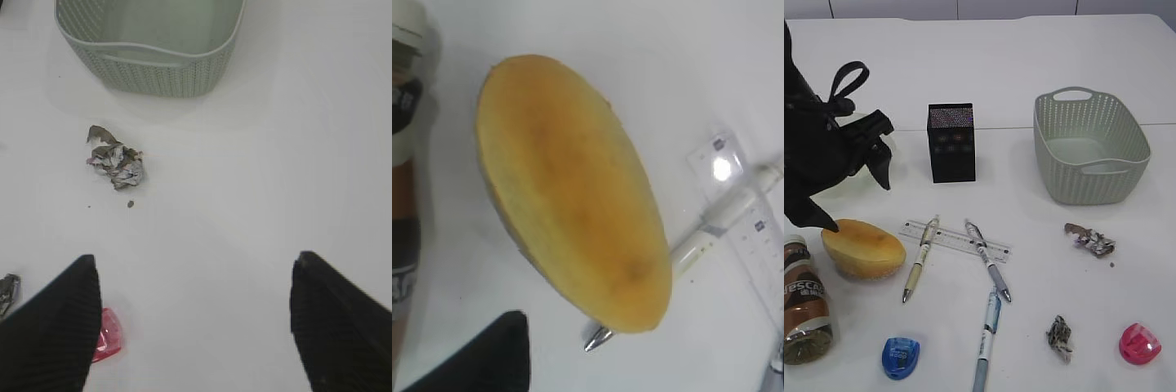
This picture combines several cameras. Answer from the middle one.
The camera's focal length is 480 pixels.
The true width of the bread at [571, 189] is 6 cm.
